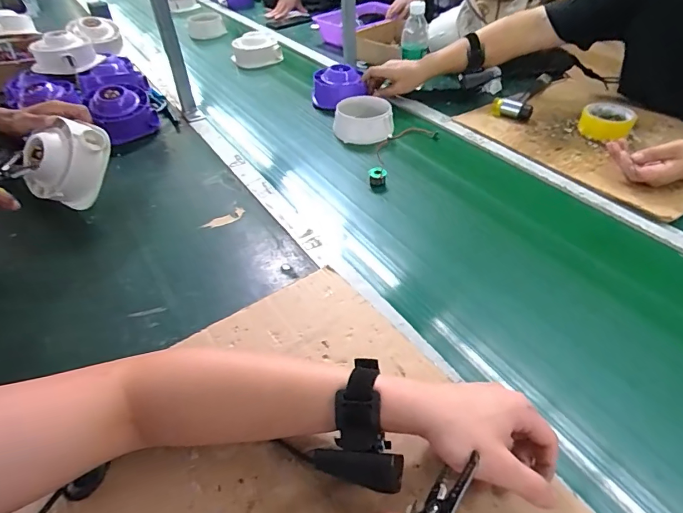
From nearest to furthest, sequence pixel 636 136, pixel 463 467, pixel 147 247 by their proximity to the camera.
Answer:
1. pixel 463 467
2. pixel 147 247
3. pixel 636 136

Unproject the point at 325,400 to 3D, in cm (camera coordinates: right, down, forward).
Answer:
(-1.3, 11.9, 34.8)

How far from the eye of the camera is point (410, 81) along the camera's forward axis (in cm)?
99.2

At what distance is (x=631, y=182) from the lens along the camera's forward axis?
70.3cm

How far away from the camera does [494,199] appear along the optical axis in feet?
2.346

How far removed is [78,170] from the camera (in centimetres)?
65.4

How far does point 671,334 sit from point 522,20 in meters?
0.710

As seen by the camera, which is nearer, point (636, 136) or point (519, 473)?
point (519, 473)

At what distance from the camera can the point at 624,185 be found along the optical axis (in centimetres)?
70.4

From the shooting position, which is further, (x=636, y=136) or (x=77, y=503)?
(x=636, y=136)

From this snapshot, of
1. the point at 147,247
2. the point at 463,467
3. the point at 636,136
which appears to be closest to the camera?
the point at 463,467

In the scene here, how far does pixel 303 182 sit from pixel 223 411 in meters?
0.472

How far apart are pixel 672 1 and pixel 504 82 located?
330mm

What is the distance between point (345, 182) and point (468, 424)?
51.2cm

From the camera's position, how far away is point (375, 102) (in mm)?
905

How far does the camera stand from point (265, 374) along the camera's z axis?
35.8cm

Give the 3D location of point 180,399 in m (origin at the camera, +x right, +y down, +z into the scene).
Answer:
(-0.136, 0.120, 0.357)

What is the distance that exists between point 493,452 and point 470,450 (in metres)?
0.017

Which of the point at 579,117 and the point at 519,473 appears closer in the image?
the point at 519,473

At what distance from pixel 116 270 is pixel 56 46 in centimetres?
68.6

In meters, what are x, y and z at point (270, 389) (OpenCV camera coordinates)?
(-0.060, 0.112, 0.355)

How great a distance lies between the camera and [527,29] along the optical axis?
912 millimetres

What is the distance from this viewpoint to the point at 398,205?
0.715 meters
